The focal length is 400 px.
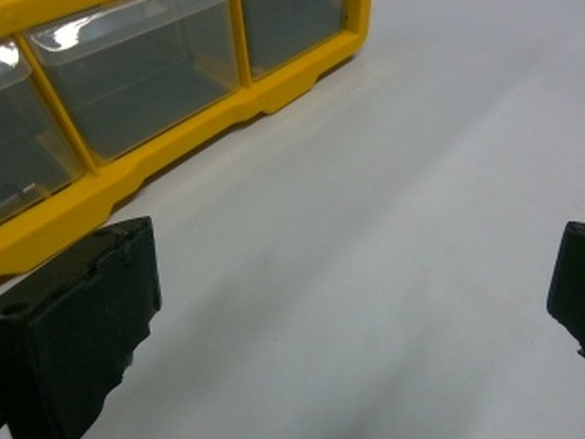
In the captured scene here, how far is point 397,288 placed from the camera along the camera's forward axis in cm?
20.7

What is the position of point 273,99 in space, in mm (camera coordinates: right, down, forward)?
(-14, -90, 299)

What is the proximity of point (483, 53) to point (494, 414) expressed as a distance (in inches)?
12.74

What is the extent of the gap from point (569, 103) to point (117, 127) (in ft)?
1.101

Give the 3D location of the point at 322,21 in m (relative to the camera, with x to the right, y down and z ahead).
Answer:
(0.024, -0.156, 0.311)

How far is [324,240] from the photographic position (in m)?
0.229

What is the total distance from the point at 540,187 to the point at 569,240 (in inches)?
7.97

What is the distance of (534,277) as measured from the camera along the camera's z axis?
207 millimetres

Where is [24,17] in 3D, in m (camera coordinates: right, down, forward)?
(-0.110, -0.083, 0.169)

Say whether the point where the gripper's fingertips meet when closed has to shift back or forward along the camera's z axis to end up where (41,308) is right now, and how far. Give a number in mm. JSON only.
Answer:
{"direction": "back", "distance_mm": 51}

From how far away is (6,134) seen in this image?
0.191 m

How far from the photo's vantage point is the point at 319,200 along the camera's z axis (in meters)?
0.250

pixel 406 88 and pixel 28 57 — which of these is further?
pixel 406 88

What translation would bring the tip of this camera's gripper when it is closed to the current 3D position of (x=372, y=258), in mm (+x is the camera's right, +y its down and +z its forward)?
(28, 20, 109)

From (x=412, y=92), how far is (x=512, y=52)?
128 mm

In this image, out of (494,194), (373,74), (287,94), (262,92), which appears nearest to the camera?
(494,194)

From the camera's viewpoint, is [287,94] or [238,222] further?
[287,94]

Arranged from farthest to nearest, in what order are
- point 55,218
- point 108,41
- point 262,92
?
point 262,92
point 55,218
point 108,41

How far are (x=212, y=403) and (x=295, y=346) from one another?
43mm

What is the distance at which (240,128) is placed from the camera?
298 millimetres

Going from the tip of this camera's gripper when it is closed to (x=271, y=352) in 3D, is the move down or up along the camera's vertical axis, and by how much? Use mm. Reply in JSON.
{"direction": "down", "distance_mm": 60}

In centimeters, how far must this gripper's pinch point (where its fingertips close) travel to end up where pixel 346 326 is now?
9.8

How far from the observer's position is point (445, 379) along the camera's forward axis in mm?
176

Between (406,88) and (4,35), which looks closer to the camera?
(4,35)

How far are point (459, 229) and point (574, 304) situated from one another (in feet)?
0.517

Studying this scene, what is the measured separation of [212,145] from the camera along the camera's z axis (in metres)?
0.287

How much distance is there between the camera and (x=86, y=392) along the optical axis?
67 millimetres
